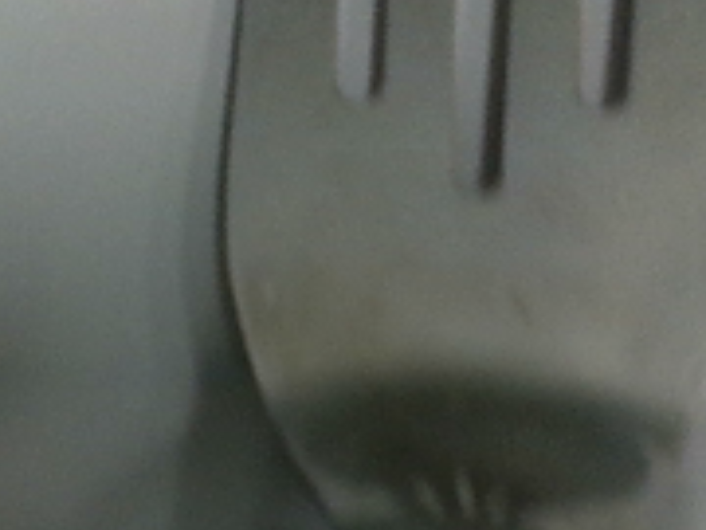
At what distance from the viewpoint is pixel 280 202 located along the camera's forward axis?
10.0 centimetres

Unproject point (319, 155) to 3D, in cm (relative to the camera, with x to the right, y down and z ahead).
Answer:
(-0.3, -0.9, 10.2)

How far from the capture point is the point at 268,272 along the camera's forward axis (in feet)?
0.322

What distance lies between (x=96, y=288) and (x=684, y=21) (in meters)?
0.055

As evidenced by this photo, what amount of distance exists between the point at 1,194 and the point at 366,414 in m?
0.039

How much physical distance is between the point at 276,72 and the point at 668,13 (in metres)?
0.034

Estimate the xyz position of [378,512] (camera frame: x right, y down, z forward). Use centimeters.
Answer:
(0.2, 1.9, 8.9)

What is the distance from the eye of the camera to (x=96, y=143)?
0.107 m

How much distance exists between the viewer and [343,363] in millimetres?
94

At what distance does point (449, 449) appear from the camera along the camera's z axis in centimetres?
9.0

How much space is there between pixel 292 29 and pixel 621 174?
0.031 m

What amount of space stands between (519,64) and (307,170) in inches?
0.80

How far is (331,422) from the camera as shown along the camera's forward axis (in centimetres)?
9.3

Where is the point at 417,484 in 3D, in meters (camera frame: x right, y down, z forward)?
(0.005, 0.016, 0.089)

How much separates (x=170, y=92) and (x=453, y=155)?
2.6 centimetres

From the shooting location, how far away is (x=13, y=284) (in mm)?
103

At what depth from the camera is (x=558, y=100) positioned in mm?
103

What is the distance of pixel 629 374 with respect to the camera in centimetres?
9.4
